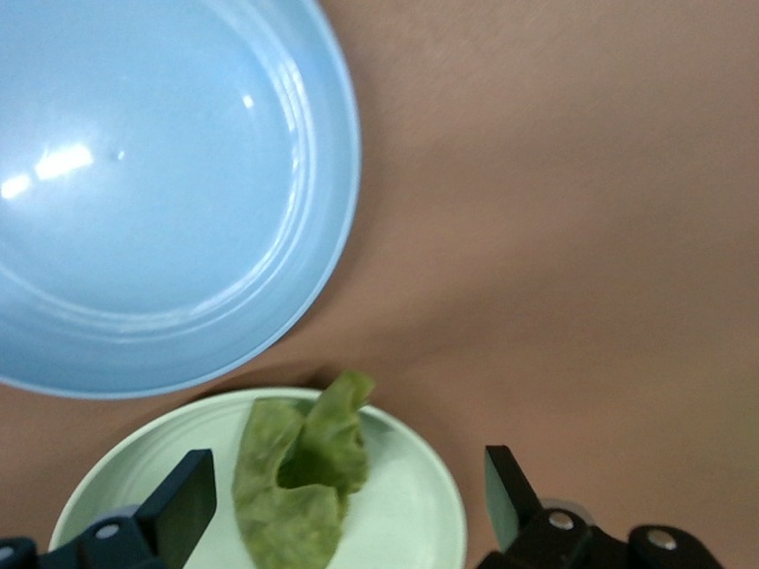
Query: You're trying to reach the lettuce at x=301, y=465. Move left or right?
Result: Left
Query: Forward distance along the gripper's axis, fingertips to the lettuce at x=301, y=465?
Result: 2.1 in
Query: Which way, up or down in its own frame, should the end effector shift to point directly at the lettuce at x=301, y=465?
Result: Down
